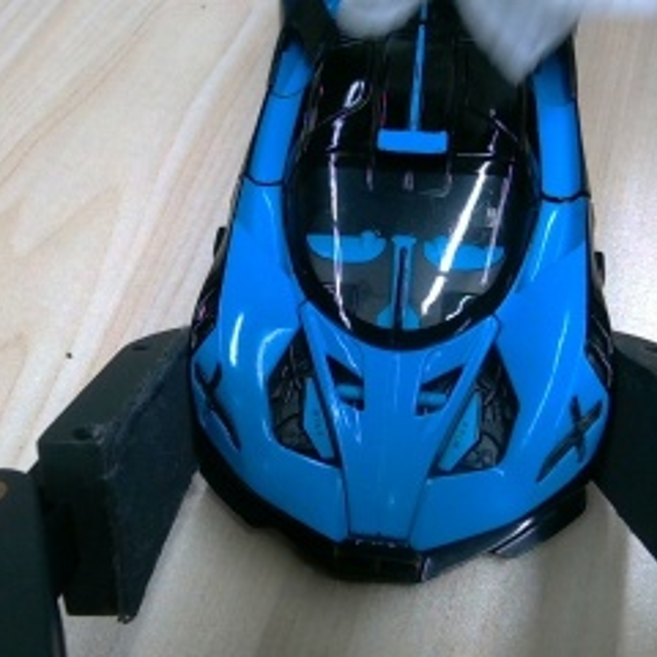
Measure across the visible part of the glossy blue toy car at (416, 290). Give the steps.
True size ≈ 5.9 cm
Opposite edges: (203, 290), (600, 290)
Size in the image = 600 - 203 = 397 px
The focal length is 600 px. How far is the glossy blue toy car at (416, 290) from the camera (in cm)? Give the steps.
Distance = focal length × true size / size in the image = 600 × 5.9 / 397 = 8.9 cm
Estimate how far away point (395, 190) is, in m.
0.09
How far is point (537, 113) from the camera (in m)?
0.10
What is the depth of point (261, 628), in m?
0.10
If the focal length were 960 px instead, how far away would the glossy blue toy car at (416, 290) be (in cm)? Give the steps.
Distance = focal length × true size / size in the image = 960 × 5.9 / 397 = 14.3 cm
